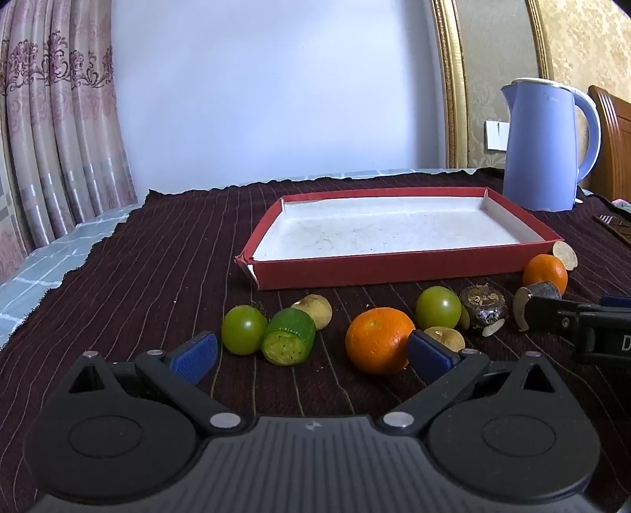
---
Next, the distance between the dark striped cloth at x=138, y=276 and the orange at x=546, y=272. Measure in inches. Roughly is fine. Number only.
17
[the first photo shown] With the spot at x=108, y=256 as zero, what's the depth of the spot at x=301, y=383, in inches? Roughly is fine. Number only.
-9
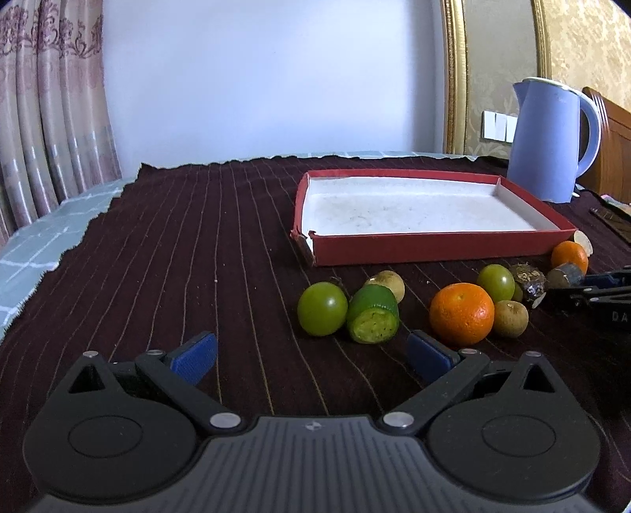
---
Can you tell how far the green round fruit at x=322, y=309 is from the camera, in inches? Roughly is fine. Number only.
7
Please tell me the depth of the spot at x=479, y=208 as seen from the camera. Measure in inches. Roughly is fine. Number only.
14
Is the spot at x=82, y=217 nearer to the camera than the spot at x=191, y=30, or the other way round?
spot at x=82, y=217
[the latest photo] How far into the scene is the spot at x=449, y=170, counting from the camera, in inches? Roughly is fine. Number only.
21
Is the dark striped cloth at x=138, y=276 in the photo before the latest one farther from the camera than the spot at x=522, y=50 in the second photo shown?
Nope
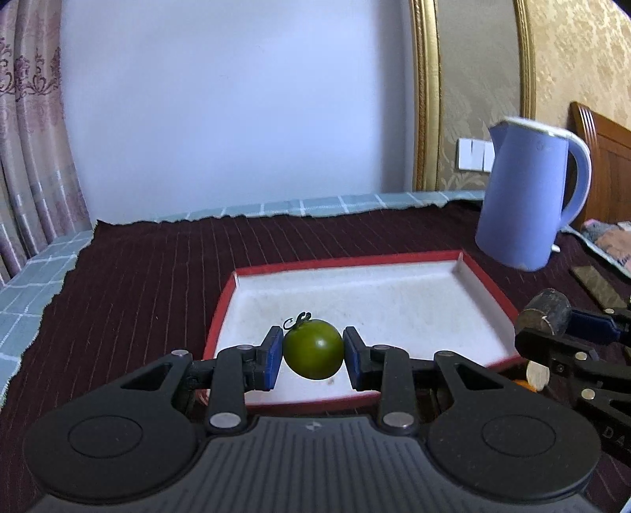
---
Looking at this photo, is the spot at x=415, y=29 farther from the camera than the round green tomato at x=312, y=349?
Yep
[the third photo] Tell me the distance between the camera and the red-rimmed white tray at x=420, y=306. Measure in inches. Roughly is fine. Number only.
13
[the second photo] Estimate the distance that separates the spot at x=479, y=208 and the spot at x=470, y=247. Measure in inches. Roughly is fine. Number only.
6
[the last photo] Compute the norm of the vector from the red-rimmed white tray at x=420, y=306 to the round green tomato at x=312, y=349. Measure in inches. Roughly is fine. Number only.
10
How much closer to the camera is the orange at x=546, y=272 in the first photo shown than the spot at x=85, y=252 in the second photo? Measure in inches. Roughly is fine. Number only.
5
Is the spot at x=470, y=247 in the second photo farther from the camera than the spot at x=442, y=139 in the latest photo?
Nope
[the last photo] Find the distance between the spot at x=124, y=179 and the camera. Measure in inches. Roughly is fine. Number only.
34
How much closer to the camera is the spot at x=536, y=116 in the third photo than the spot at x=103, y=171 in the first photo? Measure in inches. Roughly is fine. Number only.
13
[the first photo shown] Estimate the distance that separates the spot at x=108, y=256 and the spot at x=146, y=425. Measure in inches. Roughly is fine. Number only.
17
